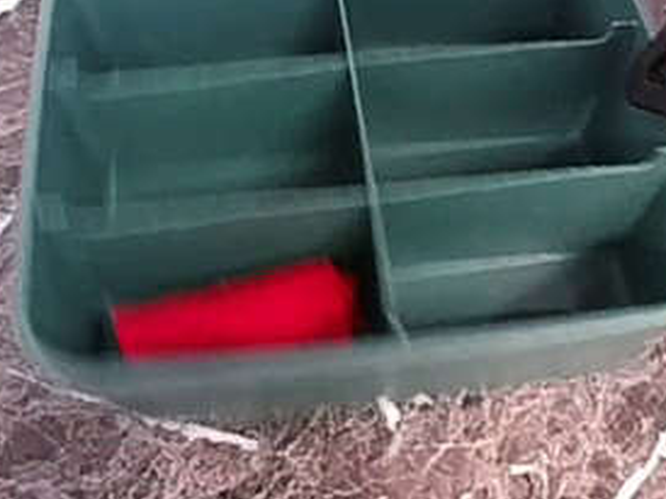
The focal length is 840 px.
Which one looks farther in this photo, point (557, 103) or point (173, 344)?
point (557, 103)

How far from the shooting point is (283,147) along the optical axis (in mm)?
354

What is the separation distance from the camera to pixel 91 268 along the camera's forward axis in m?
0.294

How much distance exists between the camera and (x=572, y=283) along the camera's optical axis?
0.336m

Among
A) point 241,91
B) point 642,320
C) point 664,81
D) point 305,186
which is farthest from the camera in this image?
point 305,186

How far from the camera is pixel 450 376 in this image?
0.955 ft

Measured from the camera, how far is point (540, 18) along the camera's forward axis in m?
0.379

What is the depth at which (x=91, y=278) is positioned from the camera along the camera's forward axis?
29.9 centimetres

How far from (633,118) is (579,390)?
110 mm

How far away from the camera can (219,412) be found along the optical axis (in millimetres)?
316

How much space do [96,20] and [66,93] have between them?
0.059 metres

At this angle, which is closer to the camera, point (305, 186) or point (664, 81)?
point (664, 81)

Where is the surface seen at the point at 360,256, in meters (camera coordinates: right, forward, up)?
(0.010, 0.303, -0.003)

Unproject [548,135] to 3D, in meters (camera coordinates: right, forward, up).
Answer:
(0.097, 0.364, 0.051)

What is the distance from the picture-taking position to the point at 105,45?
1.198 feet

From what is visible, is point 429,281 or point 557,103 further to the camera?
point 557,103

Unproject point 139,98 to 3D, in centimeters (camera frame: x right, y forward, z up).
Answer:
(-7.6, 31.9, 5.9)

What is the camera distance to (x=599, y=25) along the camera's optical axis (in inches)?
13.05

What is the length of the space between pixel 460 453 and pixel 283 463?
0.069 meters

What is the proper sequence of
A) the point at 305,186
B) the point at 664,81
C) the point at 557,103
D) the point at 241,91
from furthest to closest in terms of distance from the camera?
1. the point at 305,186
2. the point at 557,103
3. the point at 241,91
4. the point at 664,81

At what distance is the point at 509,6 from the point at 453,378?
7.08 inches

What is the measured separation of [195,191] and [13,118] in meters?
0.120

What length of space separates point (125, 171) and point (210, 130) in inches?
1.83
